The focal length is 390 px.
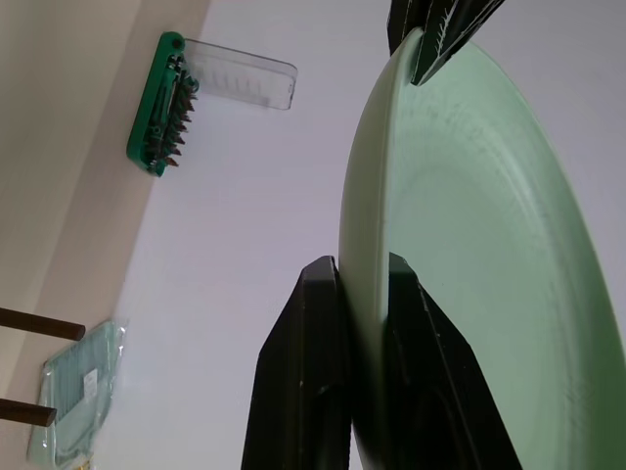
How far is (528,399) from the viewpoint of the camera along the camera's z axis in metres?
0.17

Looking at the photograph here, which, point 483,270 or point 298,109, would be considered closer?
point 483,270

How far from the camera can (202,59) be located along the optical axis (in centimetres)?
47.8

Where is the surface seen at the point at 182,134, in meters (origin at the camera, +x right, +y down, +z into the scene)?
(-0.177, -0.142, 0.543)

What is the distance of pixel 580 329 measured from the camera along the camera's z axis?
188 millimetres

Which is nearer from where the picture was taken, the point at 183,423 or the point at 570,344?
the point at 570,344

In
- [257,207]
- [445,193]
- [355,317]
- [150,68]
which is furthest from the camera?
[257,207]

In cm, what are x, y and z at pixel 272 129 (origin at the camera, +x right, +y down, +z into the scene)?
(-5.2, -15.5, 56.8)

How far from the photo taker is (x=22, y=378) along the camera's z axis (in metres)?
0.32

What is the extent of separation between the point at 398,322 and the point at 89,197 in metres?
0.37

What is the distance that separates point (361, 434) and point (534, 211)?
17.5 centimetres

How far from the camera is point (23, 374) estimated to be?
0.32m

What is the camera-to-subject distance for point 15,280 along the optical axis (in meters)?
0.27

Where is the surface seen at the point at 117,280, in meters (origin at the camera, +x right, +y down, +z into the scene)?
(-0.244, 0.058, 0.493)

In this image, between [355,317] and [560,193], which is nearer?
[355,317]

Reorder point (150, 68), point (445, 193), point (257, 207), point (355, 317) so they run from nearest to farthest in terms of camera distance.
point (355, 317) < point (445, 193) < point (150, 68) < point (257, 207)

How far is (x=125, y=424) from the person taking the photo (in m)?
0.49

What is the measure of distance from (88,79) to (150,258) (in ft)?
0.90

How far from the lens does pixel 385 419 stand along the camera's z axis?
63 millimetres

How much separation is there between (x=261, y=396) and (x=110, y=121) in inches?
14.58

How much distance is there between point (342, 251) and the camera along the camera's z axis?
0.257 feet

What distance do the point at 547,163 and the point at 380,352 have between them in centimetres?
17.7

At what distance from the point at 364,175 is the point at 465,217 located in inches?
4.10
